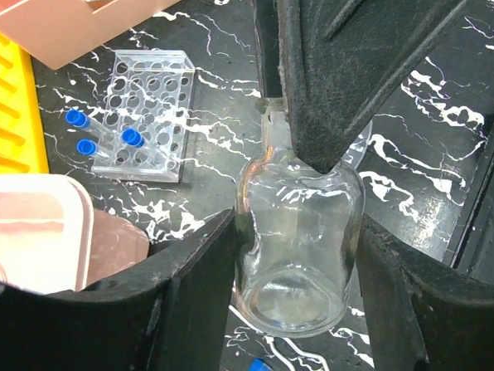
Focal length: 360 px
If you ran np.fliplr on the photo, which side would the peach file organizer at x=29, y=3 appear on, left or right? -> right
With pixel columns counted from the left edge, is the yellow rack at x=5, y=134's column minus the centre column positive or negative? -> negative
